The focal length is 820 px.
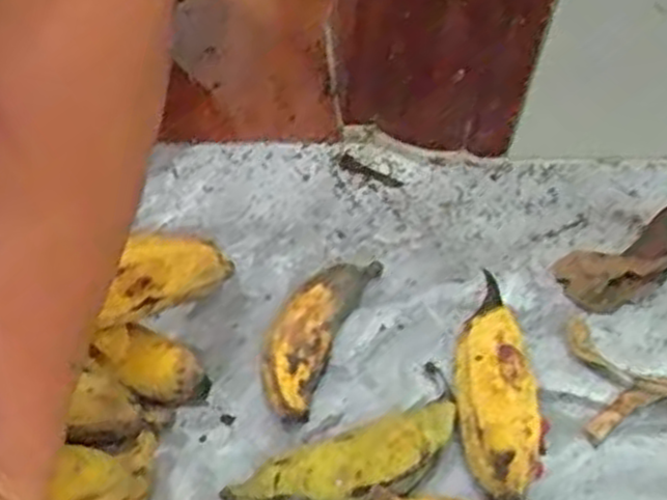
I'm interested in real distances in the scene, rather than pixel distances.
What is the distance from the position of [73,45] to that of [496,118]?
33.9cm

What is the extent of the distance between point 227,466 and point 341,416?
6.5 centimetres

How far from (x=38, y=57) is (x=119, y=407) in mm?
203

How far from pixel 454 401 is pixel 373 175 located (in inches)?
6.84

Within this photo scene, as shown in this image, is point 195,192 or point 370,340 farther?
point 195,192

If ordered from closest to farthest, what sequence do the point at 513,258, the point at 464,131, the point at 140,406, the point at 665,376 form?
the point at 140,406 < the point at 665,376 < the point at 513,258 < the point at 464,131

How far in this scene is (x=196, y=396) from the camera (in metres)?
0.412

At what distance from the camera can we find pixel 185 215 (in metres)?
0.507

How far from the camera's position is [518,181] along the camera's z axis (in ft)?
1.753

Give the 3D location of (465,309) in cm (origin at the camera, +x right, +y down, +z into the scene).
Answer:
(7.4, 3.4, 46.4)

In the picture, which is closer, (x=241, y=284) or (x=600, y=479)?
(x=600, y=479)

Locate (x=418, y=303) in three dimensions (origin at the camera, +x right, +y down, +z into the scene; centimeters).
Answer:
(4.9, 3.1, 47.2)

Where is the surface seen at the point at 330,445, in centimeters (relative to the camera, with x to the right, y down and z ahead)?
(-0.1, 9.2, 38.8)

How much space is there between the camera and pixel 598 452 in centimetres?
41.8

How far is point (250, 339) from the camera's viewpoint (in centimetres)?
45.3

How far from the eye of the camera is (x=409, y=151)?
0.545 meters

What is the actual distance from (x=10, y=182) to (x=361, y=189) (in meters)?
0.308

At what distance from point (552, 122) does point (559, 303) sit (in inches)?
9.90

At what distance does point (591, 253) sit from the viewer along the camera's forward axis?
497 mm

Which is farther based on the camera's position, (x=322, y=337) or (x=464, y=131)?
(x=464, y=131)

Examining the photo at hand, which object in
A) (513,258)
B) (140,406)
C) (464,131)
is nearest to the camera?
(140,406)

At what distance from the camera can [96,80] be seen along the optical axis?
9.85 inches

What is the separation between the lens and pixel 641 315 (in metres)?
0.475
